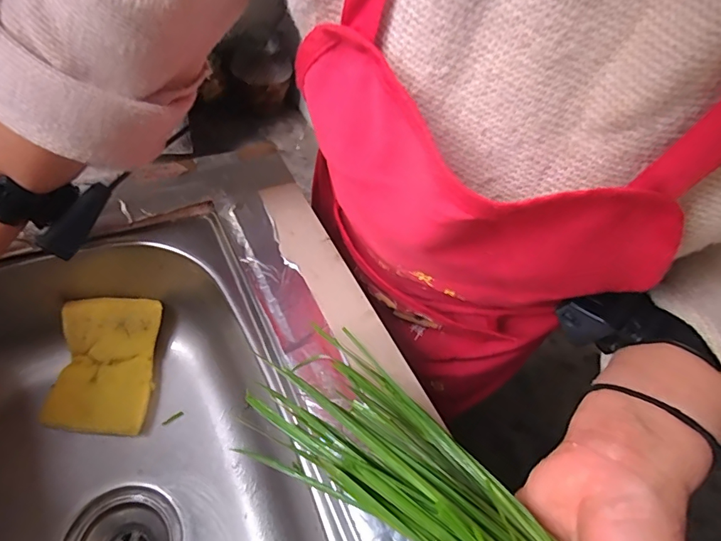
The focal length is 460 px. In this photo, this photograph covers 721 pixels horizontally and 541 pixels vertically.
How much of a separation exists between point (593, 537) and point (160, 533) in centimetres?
39.5

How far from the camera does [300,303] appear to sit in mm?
423

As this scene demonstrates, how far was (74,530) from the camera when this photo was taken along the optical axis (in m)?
0.422

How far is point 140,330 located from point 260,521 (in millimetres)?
234

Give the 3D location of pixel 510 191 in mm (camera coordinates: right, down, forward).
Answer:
(72, -39, 235)

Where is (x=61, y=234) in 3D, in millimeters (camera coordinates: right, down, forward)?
(-253, -31, 370)

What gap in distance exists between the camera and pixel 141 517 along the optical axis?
44.8 cm

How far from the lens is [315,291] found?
43.5 cm

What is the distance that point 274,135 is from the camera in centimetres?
183.1

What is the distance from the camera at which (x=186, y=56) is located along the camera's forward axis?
308 mm

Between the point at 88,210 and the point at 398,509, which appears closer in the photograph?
the point at 398,509

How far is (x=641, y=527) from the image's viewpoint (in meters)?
0.227

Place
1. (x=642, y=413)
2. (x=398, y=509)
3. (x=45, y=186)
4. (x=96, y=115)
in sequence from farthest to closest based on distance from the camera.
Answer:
(x=45, y=186), (x=96, y=115), (x=642, y=413), (x=398, y=509)

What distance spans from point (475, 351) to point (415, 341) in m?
0.076

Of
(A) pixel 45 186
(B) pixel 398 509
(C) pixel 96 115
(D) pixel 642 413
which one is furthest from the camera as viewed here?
(A) pixel 45 186

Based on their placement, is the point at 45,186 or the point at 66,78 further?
the point at 45,186

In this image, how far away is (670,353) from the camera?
28.1 cm

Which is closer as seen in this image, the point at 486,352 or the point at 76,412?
the point at 76,412

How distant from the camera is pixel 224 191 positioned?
0.492 meters

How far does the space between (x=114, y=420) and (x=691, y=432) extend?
48.2 centimetres

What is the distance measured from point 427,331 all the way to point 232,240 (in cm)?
27.4

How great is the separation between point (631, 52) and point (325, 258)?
1.046ft

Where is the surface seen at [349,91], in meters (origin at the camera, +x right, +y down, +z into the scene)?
(-0.006, -0.089, 0.231)
